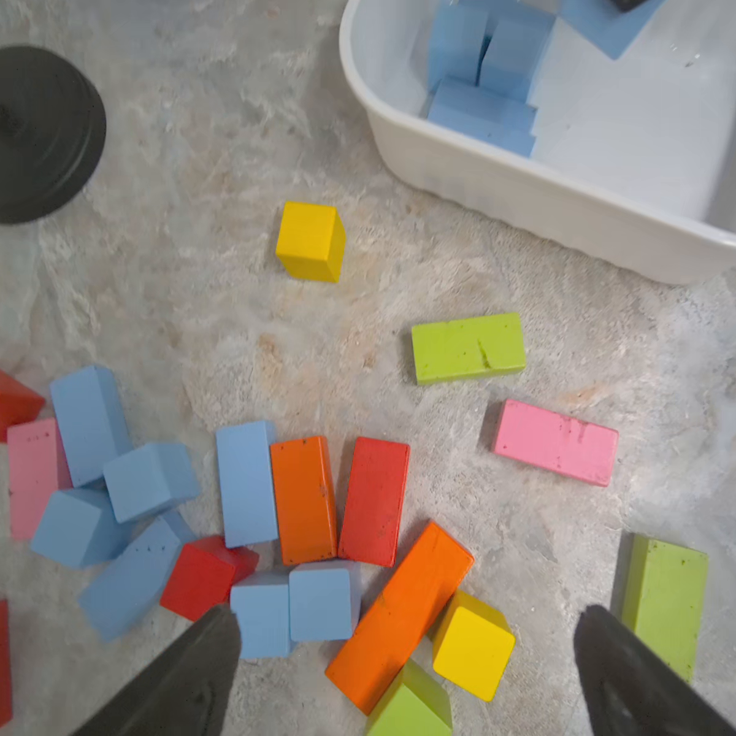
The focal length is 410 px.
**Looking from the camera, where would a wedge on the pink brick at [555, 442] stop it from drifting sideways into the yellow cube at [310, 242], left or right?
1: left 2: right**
1: left

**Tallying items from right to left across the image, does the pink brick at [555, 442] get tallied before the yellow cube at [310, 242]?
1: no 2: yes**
2: yes

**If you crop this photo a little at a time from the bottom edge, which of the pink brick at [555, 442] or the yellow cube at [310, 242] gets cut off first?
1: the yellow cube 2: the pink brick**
2: the pink brick

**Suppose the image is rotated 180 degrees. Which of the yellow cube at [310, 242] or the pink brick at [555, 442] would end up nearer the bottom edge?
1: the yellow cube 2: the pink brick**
1: the yellow cube

